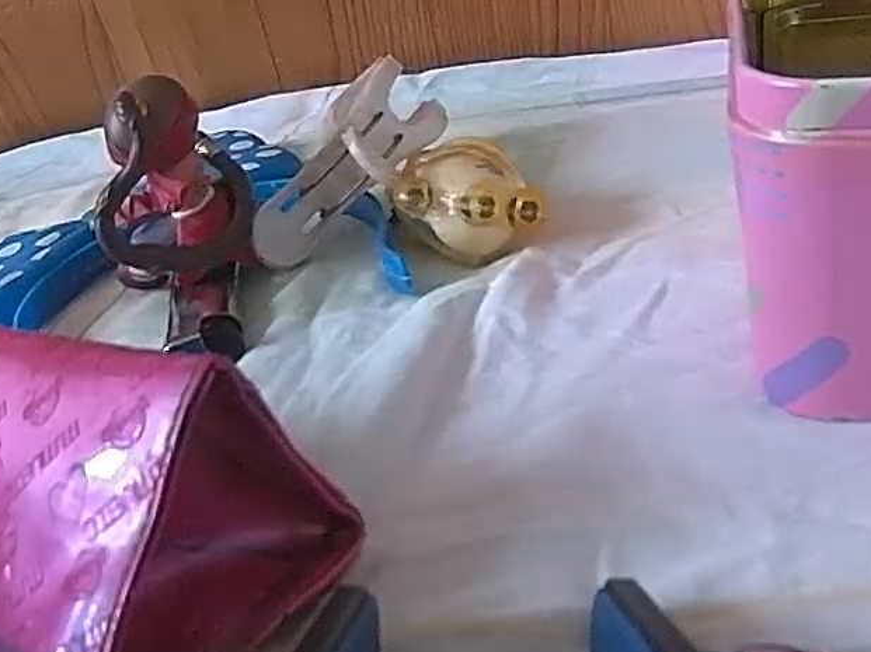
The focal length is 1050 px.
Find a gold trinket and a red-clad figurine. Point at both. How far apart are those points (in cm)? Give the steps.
Gold trinket: at (464, 206), depth ≈ 29.3 cm
Red-clad figurine: at (170, 191), depth ≈ 30.1 cm
Gap in the image plane ≈ 8.9 cm
Depth gap = 30.1 − 29.3 = 0.8 cm
Total distance = √(gap in the image plane² + depth gap²) = √(8.9² + 0.8²) = 8.9 cm
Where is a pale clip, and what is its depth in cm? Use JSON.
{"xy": [348, 175], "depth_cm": 31.7}
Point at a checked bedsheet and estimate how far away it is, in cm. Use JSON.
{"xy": [755, 527], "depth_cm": 18.0}
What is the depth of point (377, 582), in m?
0.188
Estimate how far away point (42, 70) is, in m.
0.537
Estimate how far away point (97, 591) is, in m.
0.152
